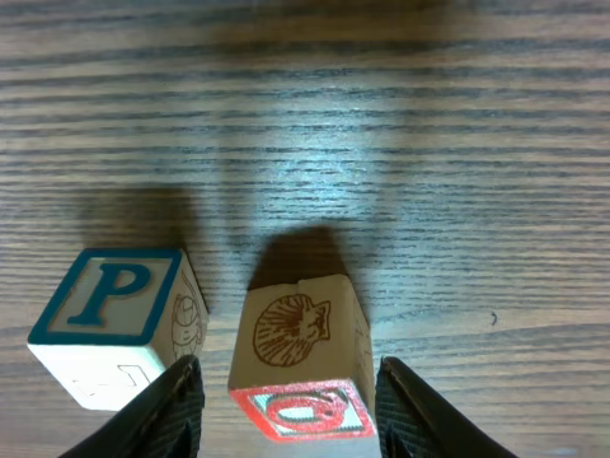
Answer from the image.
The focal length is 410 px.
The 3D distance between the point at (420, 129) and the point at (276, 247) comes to 5 cm.
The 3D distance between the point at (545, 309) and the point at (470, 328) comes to 2 cm.
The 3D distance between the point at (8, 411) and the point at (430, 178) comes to 21 cm.
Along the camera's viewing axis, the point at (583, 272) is 11 cm out.
